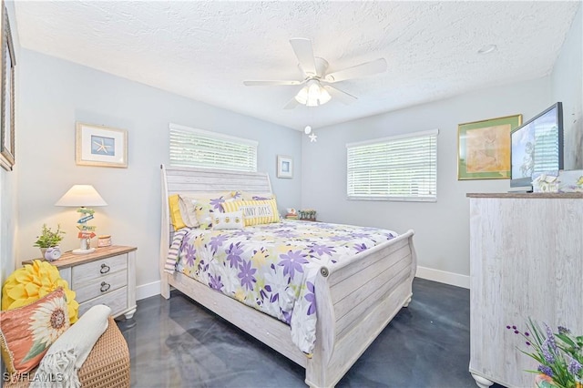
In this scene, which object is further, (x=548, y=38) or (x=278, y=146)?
(x=278, y=146)

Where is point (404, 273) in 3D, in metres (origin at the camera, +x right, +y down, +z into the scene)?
(1.20, 0.85, 2.60)

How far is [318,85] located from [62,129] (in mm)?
2585

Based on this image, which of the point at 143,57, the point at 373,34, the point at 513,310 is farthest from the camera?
the point at 143,57

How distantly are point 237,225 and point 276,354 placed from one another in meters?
1.45

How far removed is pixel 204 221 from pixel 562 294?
2975mm

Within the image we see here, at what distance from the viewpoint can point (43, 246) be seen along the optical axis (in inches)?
79.7

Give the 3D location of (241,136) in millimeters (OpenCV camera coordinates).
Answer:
(-842, -981, 4133)

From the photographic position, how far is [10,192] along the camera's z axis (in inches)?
68.7

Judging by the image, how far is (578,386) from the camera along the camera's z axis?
2.83 feet

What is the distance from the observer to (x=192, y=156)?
353 cm

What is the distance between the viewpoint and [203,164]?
367cm

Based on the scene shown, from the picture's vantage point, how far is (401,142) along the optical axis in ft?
12.7

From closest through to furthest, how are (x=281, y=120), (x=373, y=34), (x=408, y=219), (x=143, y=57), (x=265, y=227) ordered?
(x=373, y=34) → (x=143, y=57) → (x=265, y=227) → (x=408, y=219) → (x=281, y=120)

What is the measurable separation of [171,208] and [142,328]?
4.39 ft

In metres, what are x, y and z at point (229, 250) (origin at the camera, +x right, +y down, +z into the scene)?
(-0.56, 0.51, 2.17)

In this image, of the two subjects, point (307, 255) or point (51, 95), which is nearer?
point (307, 255)

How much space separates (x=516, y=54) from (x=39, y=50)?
177 inches

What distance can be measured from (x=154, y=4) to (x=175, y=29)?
27 cm

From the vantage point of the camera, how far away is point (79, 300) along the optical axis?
204cm

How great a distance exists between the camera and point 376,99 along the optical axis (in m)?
3.46

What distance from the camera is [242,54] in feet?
7.61

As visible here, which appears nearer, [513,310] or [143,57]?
[513,310]
